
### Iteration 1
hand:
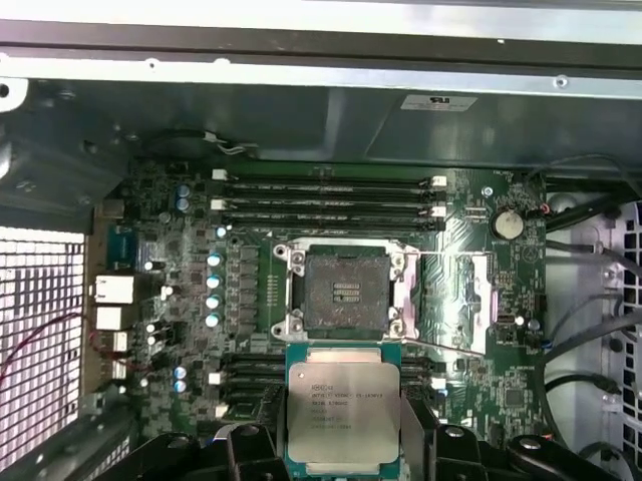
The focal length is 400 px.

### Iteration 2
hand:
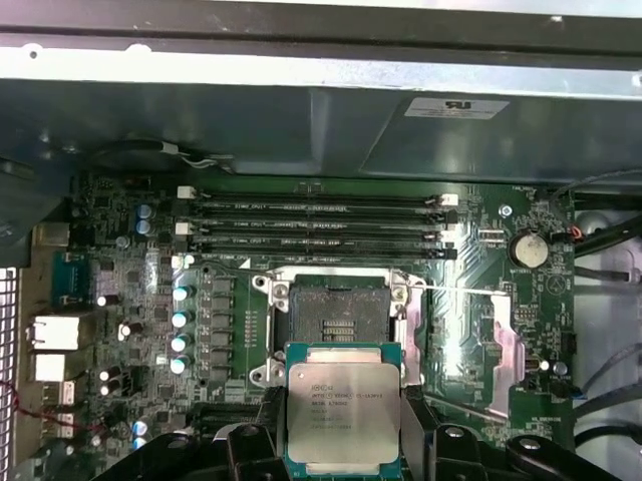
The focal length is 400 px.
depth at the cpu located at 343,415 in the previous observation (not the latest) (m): 0.150

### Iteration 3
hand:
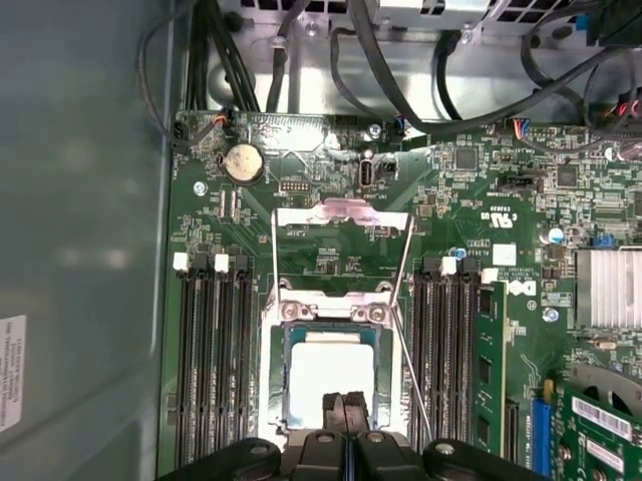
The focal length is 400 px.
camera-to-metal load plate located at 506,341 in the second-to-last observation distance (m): 0.184

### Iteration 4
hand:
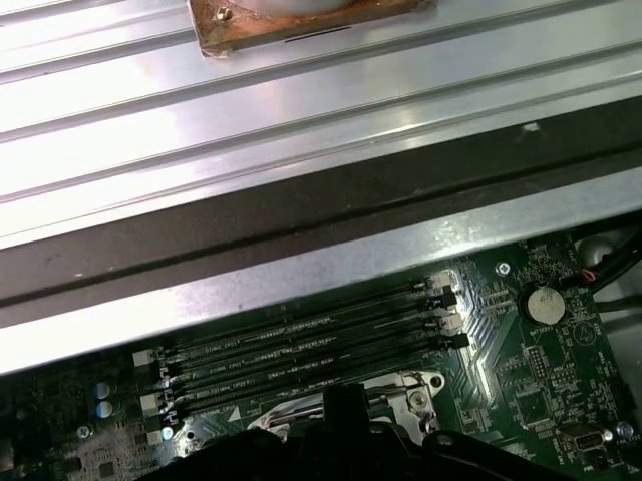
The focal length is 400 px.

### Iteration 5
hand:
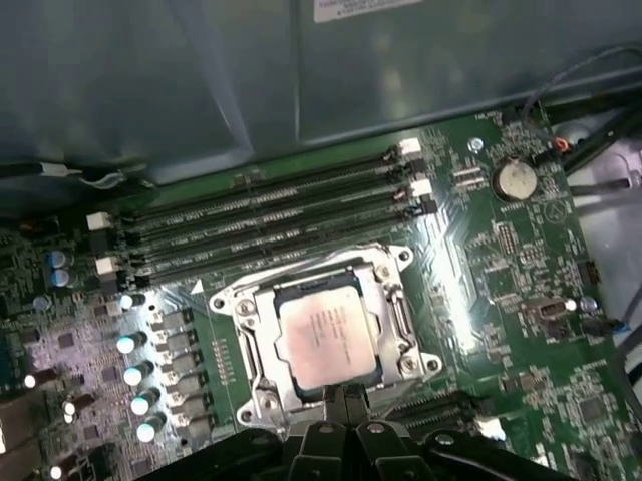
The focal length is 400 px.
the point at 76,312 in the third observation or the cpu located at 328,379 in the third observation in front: point at 76,312 in the third observation
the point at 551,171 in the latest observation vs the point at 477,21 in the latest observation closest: point at 477,21 in the latest observation
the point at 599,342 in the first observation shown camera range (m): 0.297
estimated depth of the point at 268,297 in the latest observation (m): 0.192
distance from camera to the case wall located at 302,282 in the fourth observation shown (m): 0.061
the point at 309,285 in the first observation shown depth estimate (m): 0.277
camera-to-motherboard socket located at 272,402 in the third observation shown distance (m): 0.212
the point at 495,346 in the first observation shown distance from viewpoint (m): 0.281
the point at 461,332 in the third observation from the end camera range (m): 0.213
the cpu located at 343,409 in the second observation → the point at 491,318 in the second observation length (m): 0.130
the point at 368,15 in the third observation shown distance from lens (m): 0.152
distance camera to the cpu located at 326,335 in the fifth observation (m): 0.189
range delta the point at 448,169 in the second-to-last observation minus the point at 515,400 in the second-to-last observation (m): -0.141
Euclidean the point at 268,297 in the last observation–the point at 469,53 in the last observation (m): 0.132
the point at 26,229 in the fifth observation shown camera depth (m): 0.192
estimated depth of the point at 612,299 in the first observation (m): 0.296
